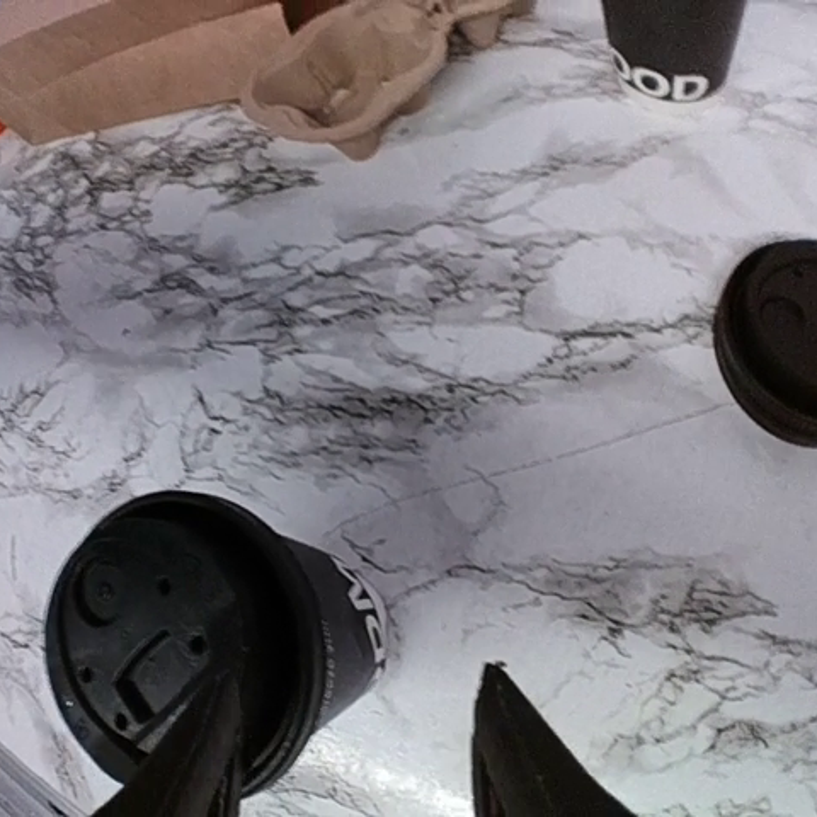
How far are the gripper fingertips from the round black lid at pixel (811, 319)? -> roughly 8.4in
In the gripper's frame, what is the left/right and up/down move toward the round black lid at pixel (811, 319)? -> right by 7.0in and up by 1.6in
